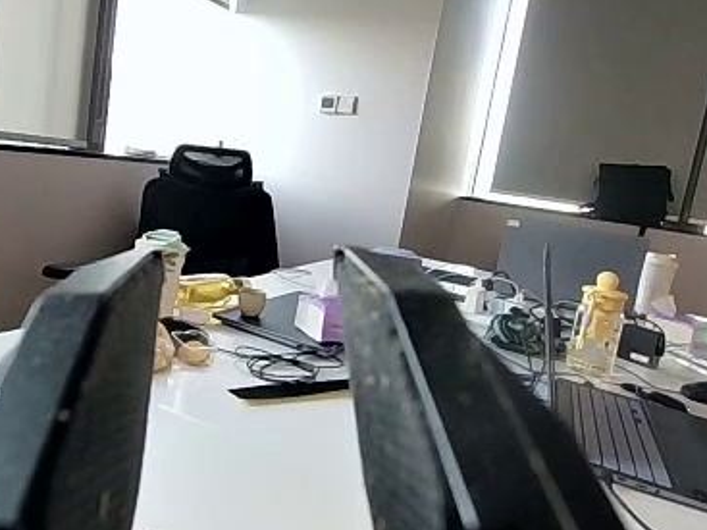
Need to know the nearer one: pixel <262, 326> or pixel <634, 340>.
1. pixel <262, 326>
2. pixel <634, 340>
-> 1
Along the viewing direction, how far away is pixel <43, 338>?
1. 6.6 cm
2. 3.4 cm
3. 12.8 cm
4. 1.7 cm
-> 1
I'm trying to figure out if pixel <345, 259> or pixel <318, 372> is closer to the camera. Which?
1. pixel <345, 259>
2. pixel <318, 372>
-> 1
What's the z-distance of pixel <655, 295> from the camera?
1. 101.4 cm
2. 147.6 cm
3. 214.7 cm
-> 2
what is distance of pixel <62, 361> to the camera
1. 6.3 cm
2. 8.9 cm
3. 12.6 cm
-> 1
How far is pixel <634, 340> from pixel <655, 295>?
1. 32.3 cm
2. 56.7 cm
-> 1
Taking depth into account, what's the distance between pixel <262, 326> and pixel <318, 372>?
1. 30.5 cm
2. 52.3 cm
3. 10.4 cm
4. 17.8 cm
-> 4
